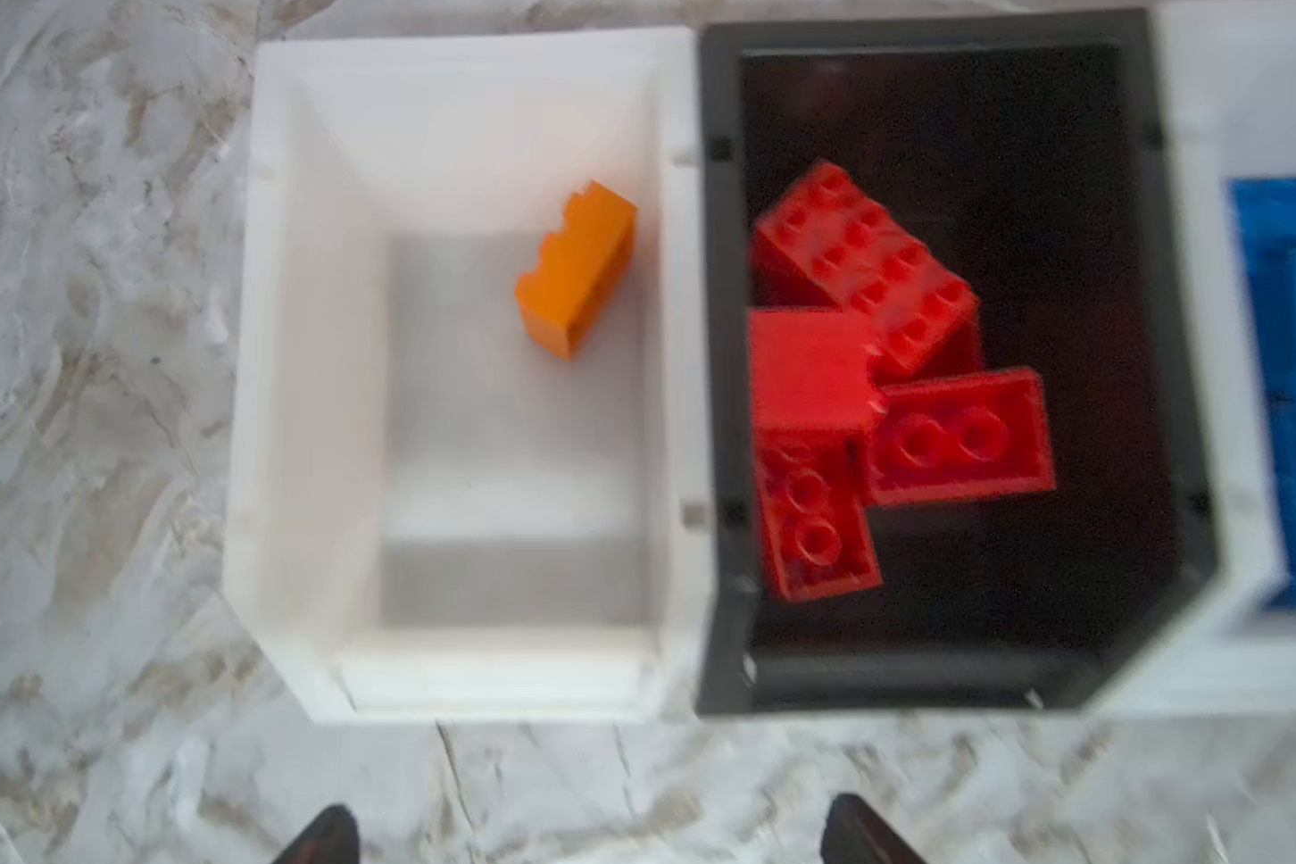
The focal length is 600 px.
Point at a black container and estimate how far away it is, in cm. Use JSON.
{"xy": [989, 125], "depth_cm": 18.3}
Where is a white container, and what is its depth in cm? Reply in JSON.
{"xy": [471, 545], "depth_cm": 22.5}
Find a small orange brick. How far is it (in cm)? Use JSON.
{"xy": [560, 293], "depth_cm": 20.1}
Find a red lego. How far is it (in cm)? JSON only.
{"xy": [959, 441], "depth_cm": 17.8}
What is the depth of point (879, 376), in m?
0.190
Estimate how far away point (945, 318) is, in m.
0.181
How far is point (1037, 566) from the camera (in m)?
0.188
